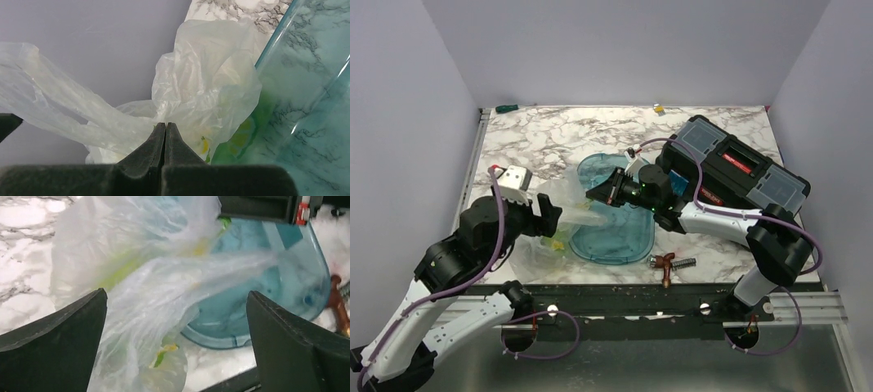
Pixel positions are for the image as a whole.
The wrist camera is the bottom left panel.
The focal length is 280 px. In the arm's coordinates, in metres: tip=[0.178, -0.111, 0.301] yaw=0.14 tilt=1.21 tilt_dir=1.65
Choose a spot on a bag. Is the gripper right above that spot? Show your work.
Bag: at (115, 231)
Spot straight below the gripper: (161, 323)
Offset right in the picture ≈ -0.050 m
Offset up in the picture ≈ 0.099 m
Picture right, in the arm's axes = (cos(yaw), sin(yaw)) = (cos(0.14), sin(0.14)) = (0.990, 0.140)
Picture up, in the arm's axes = (-sin(yaw), cos(yaw)) = (-0.140, 0.990)
Move = offset right · picture right + offset up · picture up = -0.050 · (0.990, 0.140) + 0.099 · (-0.140, 0.990) = (-0.063, 0.091) m
Goal = tip + move = (0.178, -0.111) + (-0.063, 0.091) = (0.115, -0.020) m
Length of the move = √((-0.063)² + 0.091²) = 0.111 m
Lined up (within 0.02 m)? 0.111 ≥ 0.02, so no
